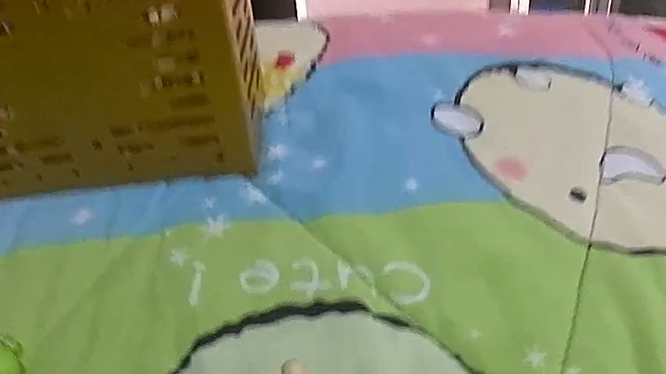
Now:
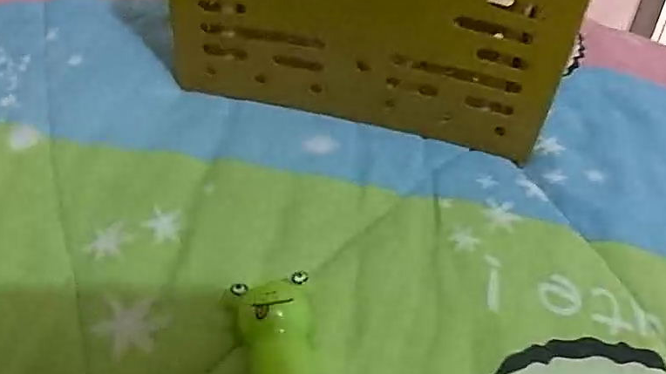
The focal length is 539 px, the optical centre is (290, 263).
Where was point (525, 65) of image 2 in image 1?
[207, 100]
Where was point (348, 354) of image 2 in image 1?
[79, 371]
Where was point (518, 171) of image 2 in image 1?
[246, 182]
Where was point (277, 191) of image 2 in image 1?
[48, 261]
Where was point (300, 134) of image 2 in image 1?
[69, 213]
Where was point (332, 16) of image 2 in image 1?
[58, 117]
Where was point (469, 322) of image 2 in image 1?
[175, 319]
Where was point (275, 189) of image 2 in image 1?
[46, 261]
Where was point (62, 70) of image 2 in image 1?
out of view
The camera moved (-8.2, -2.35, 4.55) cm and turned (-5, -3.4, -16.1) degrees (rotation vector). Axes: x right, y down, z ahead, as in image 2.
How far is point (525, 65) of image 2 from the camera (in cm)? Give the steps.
In image 1: (207, 100)
Lens distortion: too large to triangulate
Depth: about 16.8 cm
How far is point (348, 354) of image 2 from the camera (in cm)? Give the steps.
In image 1: (79, 371)
Lens distortion: too large to triangulate
Depth: about 13.9 cm
